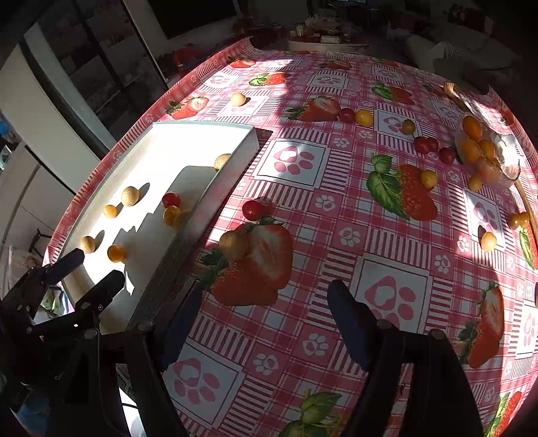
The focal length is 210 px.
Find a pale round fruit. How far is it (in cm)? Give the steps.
Location: (232, 243)
Edge pixels: (226, 232), (242, 257)
Span in pixels = sqrt((242 - 226)^2 + (257 - 232)^2) = 30 px
Actual span: about 2.5 cm
Depth = focal length * actual span / span in pixels = 210 * 2.5 / 30 = 17.5 cm
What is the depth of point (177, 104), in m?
0.339
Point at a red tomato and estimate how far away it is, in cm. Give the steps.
Location: (253, 210)
Edge pixels: (252, 200), (252, 221)
Span in pixels = 221 - 200 = 21 px
Actual span: about 1.9 cm
Depth = focal length * actual span / span in pixels = 210 * 1.9 / 21 = 19.0 cm
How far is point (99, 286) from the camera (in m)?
0.111
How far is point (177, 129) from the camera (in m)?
0.266
